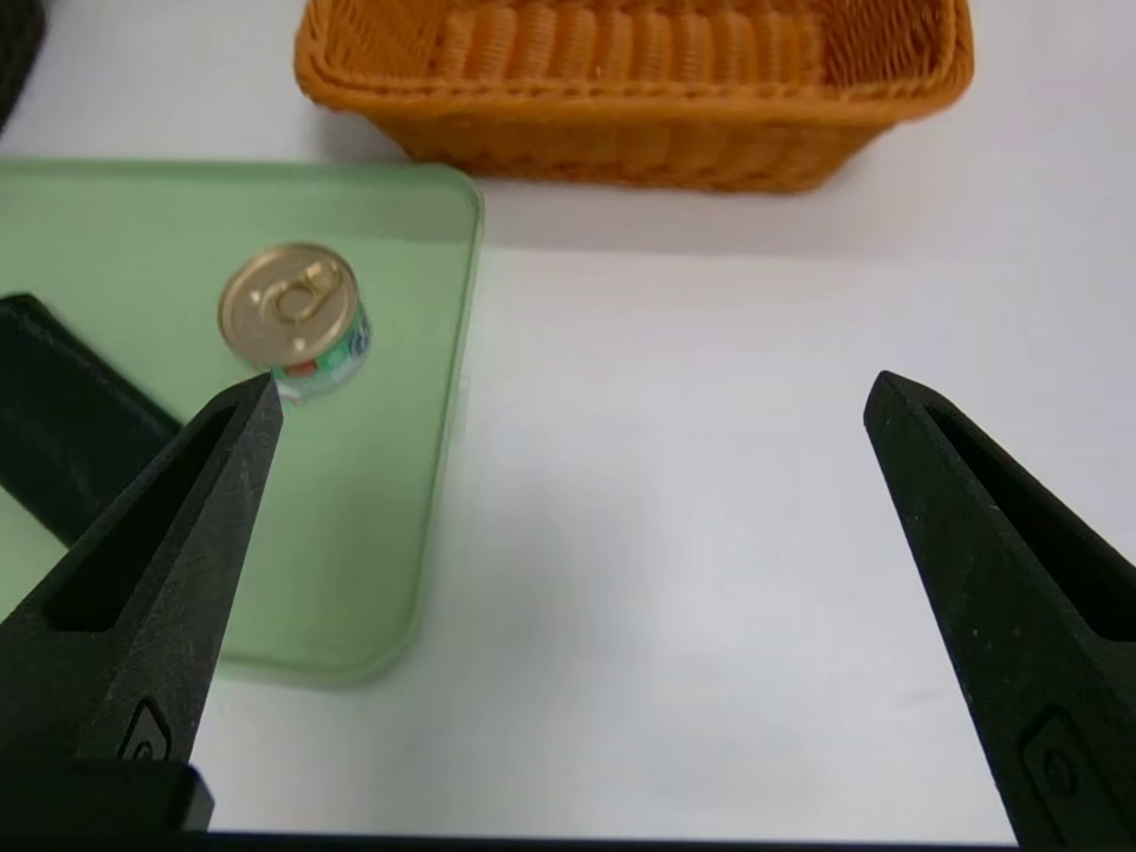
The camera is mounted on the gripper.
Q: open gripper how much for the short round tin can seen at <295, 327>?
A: 71 mm
